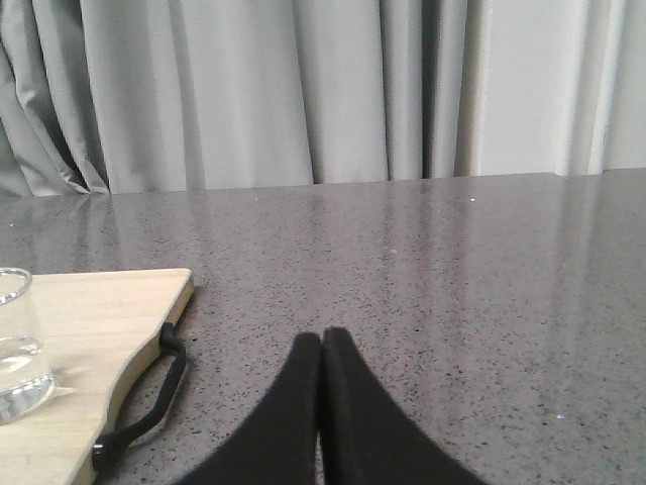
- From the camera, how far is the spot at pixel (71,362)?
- 11.1 in
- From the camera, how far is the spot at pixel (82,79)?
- 26.3 in
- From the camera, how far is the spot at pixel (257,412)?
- 3.1 in
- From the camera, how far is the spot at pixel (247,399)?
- 10.7 in
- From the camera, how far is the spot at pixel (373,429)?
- 2.9 in
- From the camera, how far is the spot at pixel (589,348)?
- 12.1 in
